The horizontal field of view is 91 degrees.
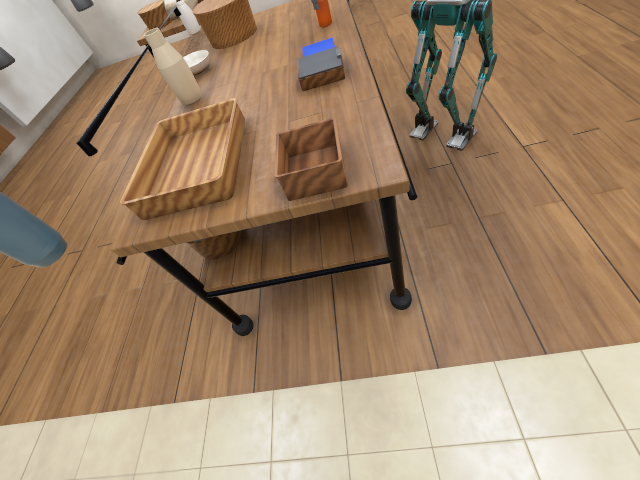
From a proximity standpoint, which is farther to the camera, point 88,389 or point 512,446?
point 88,389

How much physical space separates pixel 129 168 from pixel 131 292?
5.113 feet

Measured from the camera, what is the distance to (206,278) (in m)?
1.36

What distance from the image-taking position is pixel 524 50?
249.6 centimetres

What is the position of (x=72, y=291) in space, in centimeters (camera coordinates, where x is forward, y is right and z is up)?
(221.4, -174.5, -36.3)

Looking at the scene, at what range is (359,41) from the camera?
1.42 metres

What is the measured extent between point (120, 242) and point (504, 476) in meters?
1.50

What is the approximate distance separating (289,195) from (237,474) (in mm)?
1179

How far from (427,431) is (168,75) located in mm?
1811

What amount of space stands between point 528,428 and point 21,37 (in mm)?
6268

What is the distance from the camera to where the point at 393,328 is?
58.06 inches

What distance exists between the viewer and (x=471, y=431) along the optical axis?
1.17 meters

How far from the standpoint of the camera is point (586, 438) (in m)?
1.07

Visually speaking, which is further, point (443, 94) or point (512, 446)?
point (443, 94)

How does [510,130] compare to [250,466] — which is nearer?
[250,466]

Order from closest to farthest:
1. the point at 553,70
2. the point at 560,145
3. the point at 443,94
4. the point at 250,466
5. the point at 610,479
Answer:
1. the point at 610,479
2. the point at 250,466
3. the point at 443,94
4. the point at 560,145
5. the point at 553,70

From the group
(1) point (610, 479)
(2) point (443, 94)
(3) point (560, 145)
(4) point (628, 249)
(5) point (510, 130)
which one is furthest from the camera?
(5) point (510, 130)

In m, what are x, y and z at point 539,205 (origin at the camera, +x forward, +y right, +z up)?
(1.654, 1.156, 0.182)

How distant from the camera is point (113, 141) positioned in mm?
3506

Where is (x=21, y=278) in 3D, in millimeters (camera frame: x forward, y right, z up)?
(2459, -2338, -301)

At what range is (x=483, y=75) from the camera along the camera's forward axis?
6.035ft

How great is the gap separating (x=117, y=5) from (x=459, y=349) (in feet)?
20.92

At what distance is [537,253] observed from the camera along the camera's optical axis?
150.6cm
